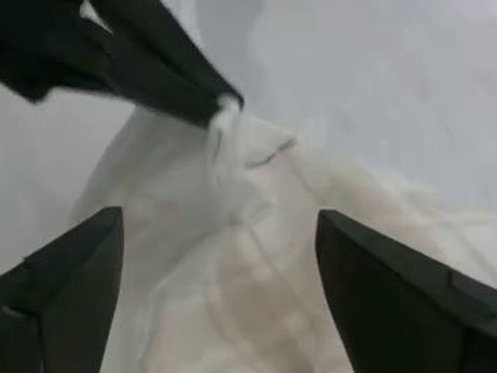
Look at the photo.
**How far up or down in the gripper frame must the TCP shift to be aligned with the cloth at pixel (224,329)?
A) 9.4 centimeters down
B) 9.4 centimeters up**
A) 9.4 centimeters down

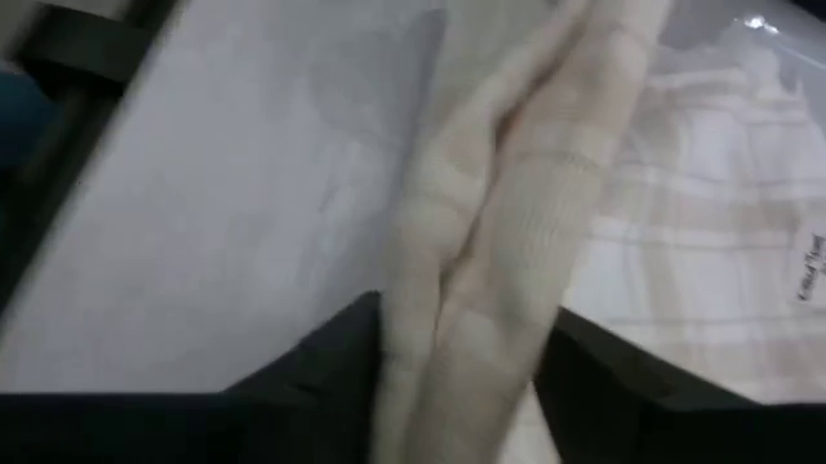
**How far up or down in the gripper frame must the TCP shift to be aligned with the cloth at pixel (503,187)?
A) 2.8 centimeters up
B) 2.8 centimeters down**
A) 2.8 centimeters up

